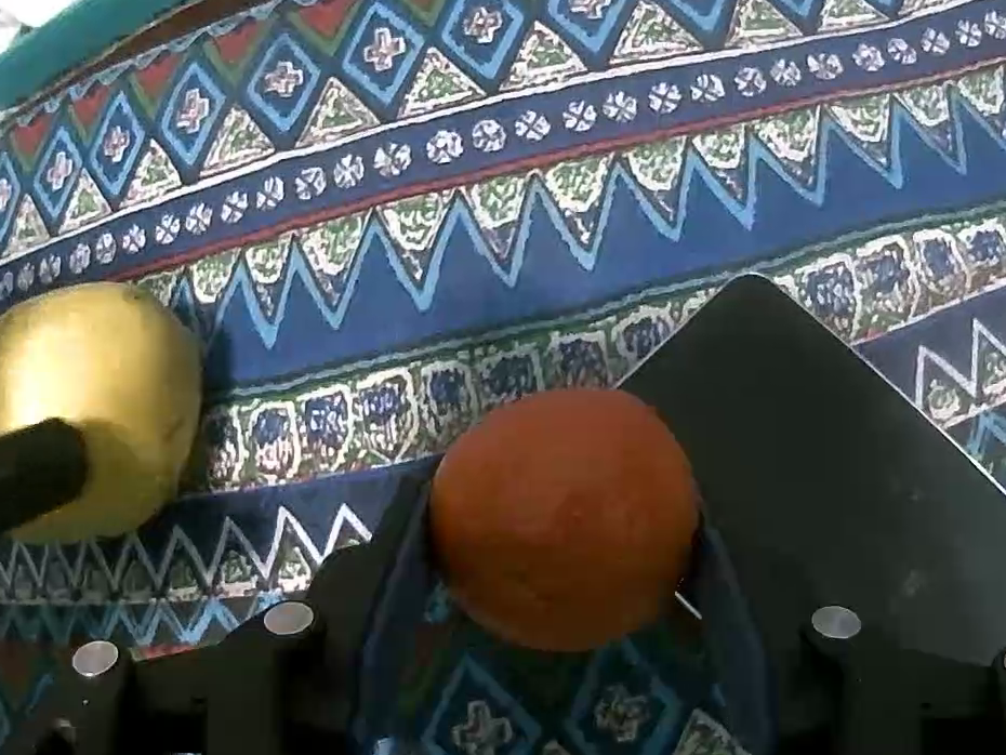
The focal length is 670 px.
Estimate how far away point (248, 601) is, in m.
0.16
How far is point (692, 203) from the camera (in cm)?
18.8
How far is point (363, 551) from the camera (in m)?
0.09
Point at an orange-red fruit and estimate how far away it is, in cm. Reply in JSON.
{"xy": [567, 499], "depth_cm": 9.6}
